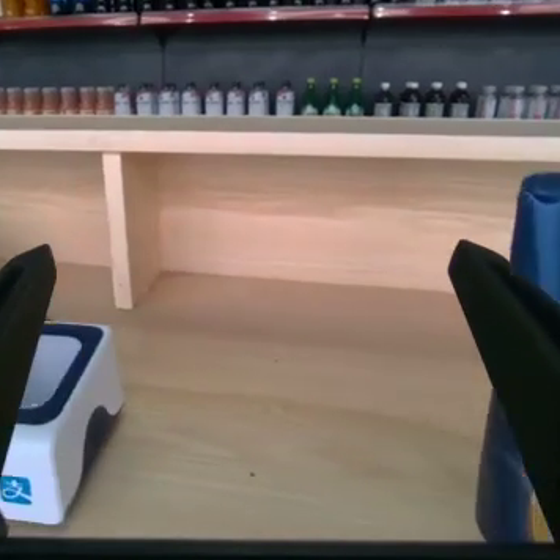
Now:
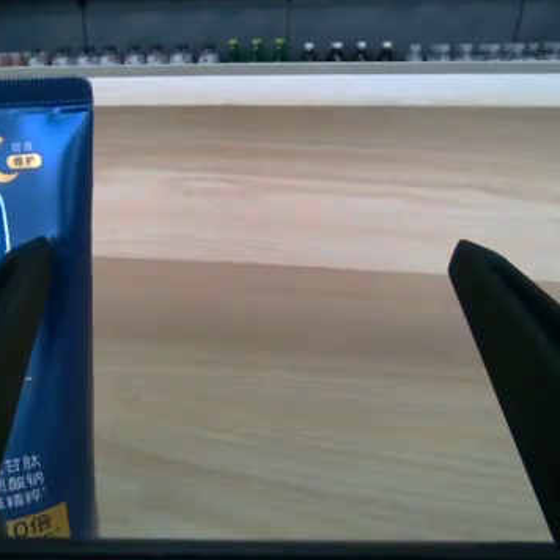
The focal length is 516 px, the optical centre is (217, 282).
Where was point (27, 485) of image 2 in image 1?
out of view
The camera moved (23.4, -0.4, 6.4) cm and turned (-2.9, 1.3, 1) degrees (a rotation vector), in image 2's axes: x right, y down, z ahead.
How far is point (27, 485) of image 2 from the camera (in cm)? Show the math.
In image 1: out of view, so can't triangulate
Depth by eye ≈ 14.8 cm
